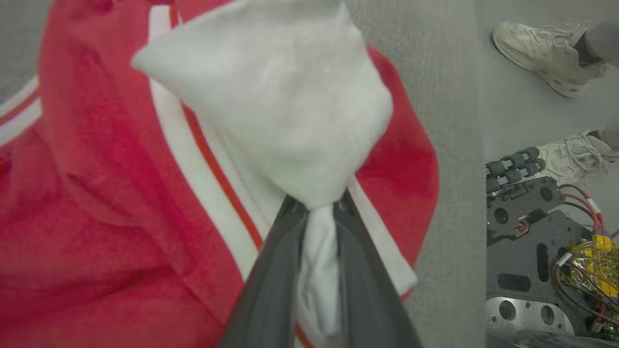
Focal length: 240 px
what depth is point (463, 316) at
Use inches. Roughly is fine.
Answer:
6 inches
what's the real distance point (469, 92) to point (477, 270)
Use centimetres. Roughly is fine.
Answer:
15 centimetres
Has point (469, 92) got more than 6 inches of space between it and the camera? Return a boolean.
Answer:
true
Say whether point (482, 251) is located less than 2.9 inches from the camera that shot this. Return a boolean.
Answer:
false
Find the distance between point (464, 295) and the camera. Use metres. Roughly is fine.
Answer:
0.15 metres
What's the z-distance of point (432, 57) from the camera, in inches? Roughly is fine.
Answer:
8 inches
